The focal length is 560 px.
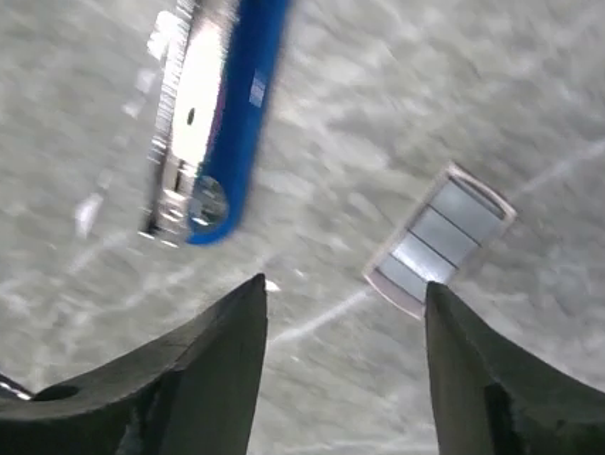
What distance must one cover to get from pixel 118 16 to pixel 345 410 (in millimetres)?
195

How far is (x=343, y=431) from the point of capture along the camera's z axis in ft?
0.88

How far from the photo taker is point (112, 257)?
264 mm

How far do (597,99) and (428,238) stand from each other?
0.08 meters

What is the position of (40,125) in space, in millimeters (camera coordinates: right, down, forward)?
(-110, -43, 248)

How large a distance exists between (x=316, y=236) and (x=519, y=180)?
0.08 m

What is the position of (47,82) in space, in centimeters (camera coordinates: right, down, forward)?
(-10.4, -5.9, 24.0)

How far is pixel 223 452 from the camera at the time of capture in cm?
10.7

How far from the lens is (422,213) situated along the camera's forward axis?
21.9 cm

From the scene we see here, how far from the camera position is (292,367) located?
26.2 centimetres

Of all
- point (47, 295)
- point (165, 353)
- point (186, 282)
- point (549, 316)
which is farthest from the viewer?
point (47, 295)

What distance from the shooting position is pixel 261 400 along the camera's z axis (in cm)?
27.4

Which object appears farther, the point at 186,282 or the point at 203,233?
the point at 186,282

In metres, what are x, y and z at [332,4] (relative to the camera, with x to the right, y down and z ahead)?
(0.011, -0.080, 0.199)

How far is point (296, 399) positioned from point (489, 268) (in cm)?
11.3

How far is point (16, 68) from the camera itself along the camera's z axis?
24.1cm

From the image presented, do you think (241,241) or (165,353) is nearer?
(165,353)

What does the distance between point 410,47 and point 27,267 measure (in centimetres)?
20.5

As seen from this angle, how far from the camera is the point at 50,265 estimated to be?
0.28 metres

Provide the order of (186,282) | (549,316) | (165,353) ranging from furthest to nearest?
(186,282) > (549,316) > (165,353)

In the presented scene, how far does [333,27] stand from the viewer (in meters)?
0.20

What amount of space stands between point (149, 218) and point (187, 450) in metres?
0.14

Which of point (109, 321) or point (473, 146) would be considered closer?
point (473, 146)
